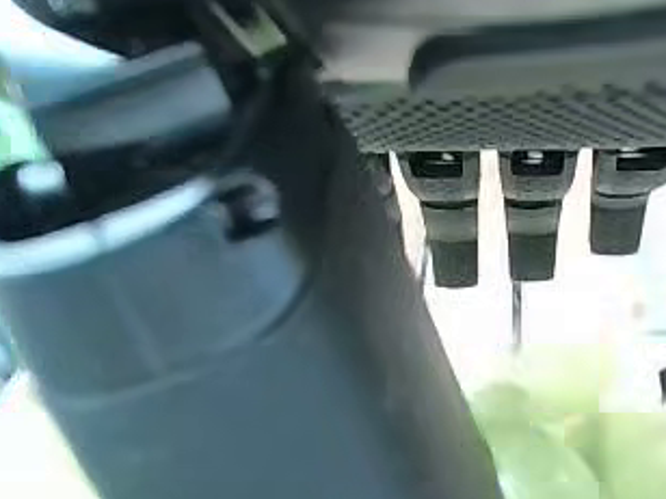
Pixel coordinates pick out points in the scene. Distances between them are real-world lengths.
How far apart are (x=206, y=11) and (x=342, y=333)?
0.027 meters

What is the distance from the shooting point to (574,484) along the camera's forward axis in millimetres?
95

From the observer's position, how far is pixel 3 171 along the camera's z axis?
0.058m

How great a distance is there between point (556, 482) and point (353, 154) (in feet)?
0.222

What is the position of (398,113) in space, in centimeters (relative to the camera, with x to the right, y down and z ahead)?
(0.7, -1.4, 6.8)

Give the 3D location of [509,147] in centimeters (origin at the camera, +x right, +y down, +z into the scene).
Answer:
(2.2, -1.3, 8.1)

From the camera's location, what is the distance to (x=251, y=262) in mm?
53

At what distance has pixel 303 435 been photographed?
58mm

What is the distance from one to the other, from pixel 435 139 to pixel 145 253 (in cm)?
3.8

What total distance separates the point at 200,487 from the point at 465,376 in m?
0.073

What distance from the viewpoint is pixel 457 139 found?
0.079 m

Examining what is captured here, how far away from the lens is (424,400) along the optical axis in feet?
0.203

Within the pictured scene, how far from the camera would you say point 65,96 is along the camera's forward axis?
56 mm

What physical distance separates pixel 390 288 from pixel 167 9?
0.092 feet

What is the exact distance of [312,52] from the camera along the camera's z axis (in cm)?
5.7

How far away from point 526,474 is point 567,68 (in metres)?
0.070

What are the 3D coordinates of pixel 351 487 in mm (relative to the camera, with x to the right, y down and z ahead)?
(2, 22, 59)

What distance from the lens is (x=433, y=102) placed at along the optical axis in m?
0.065
